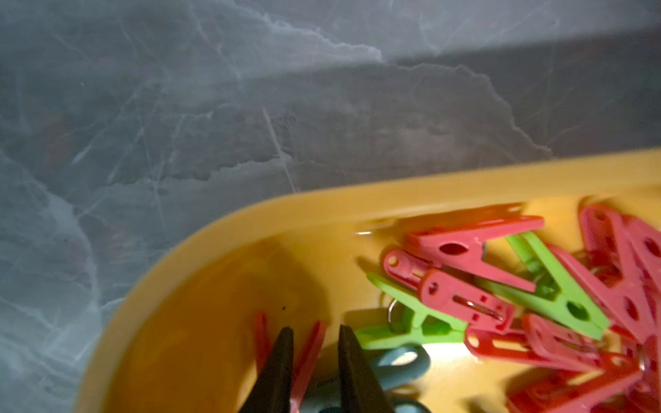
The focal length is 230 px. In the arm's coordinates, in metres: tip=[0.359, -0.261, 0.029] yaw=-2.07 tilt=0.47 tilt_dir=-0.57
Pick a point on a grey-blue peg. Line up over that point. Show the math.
Grey-blue peg: at (400, 361)
Where the gripper would land: (319, 334)
Gap right in the image: about 0.035 m
Gap up in the image: about -0.013 m
Image right, in the arm's axes = (cos(yaw), sin(yaw)) = (cos(-2.07), sin(-2.07)) = (-0.479, -0.878)
Image up, in the arm's axes = (-sin(yaw), cos(yaw)) = (0.878, -0.479)
Move = gap right * image right + gap up * image up = 0.035 * (-0.479, -0.878) + (-0.013) * (0.878, -0.479) = (-0.028, -0.025) m
New position = tip + move = (0.359, -0.261) + (-0.028, -0.025) = (0.331, -0.286) m
Distance to move = sqrt((-0.028)^2 + (-0.025)^2) = 0.038 m
Lined up before moving (within 0.02 m)? 0.038 >= 0.02, so no
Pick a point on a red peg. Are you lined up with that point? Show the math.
Red peg: at (308, 353)
Where the gripper would land: (319, 334)
Gap right in the image: about -0.004 m
Gap up in the image: about -0.007 m
Image right, in the arm's axes = (cos(yaw), sin(yaw)) = (cos(-2.07), sin(-2.07)) = (-0.479, -0.878)
Image up, in the arm's axes = (-sin(yaw), cos(yaw)) = (0.878, -0.479)
Move = gap right * image right + gap up * image up = -0.004 * (-0.479, -0.878) + (-0.007) * (0.878, -0.479) = (-0.004, 0.007) m
New position = tip + move = (0.359, -0.261) + (-0.004, 0.007) = (0.355, -0.254) m
Distance to move = sqrt((-0.004)^2 + 0.007^2) = 0.008 m
Lined up (within 0.02 m)? 0.008 < 0.02, so yes
